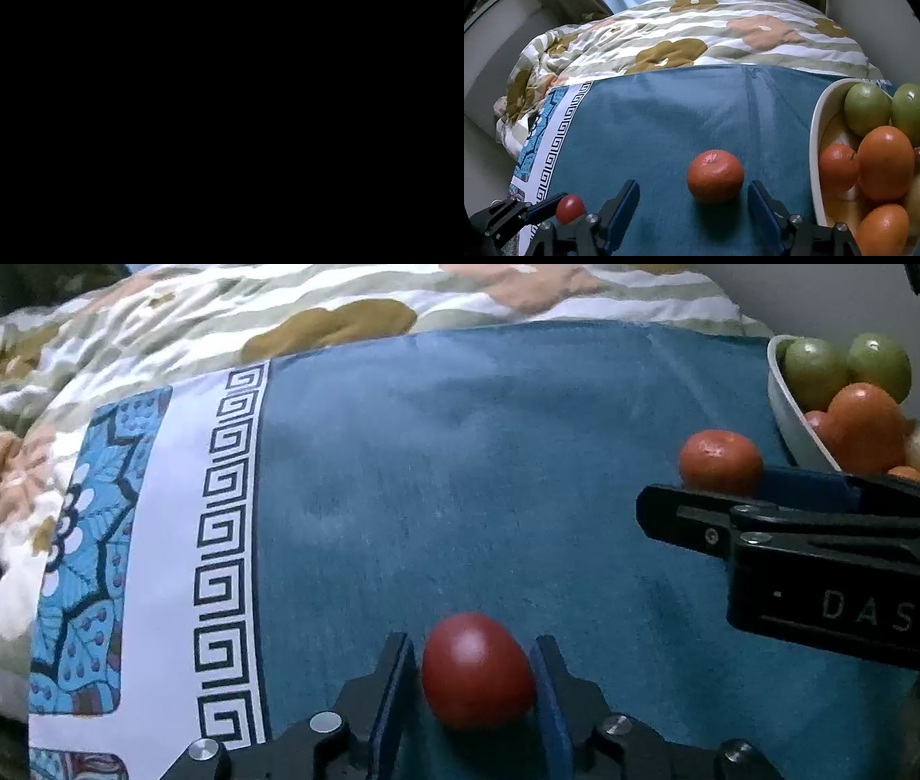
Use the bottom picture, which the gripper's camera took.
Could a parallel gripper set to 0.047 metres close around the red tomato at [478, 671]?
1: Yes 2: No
1
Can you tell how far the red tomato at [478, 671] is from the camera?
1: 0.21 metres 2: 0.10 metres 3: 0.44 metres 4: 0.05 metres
2
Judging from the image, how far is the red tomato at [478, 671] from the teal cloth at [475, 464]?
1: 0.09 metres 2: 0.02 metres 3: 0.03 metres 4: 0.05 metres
1
